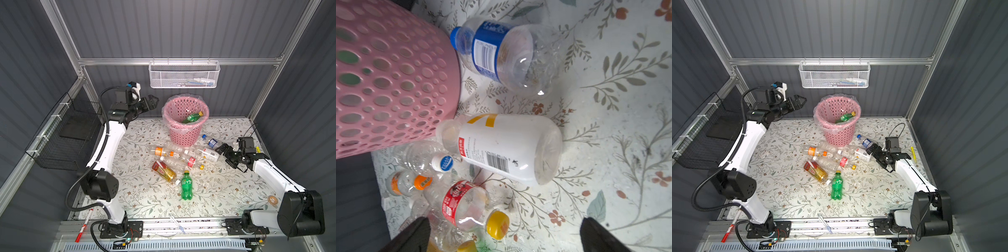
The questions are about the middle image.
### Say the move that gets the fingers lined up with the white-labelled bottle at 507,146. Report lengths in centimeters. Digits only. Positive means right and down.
(+0.4, -1.6)

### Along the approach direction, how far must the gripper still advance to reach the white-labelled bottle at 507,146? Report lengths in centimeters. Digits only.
6.0

